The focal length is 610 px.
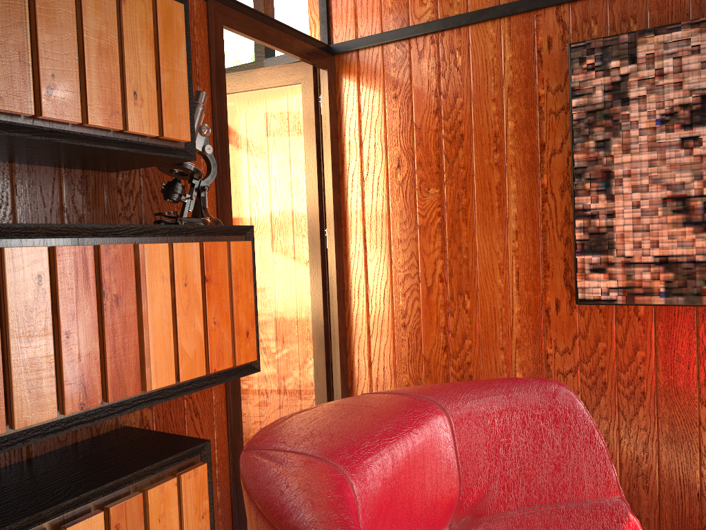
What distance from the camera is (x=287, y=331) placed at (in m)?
2.64

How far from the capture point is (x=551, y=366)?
217 centimetres

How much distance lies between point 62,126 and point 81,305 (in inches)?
13.3

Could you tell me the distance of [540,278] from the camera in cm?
217

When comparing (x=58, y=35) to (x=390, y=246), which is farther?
(x=390, y=246)

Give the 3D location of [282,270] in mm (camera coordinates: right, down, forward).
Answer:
(-304, 25, 2632)

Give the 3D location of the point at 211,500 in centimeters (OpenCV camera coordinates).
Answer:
(-34, 56, 146)

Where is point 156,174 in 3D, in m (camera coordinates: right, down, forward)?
(-0.55, -0.25, 1.72)

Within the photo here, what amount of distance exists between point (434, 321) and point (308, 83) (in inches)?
43.5

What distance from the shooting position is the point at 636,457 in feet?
6.70

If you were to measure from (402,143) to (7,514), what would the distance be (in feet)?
5.93

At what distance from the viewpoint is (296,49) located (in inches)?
91.0

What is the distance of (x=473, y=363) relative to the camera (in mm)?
2309

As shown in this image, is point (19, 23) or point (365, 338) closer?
point (19, 23)

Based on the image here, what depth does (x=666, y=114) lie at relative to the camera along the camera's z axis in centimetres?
190

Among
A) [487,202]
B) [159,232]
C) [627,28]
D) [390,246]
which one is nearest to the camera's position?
[159,232]

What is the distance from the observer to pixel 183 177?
5.17 feet

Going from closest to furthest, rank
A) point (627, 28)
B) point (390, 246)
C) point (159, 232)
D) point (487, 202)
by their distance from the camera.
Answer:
point (159, 232), point (627, 28), point (487, 202), point (390, 246)

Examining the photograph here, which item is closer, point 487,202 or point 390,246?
point 487,202

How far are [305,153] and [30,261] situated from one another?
161 centimetres

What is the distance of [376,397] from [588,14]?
180 centimetres

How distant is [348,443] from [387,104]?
79.5 inches

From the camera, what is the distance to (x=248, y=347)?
1562mm
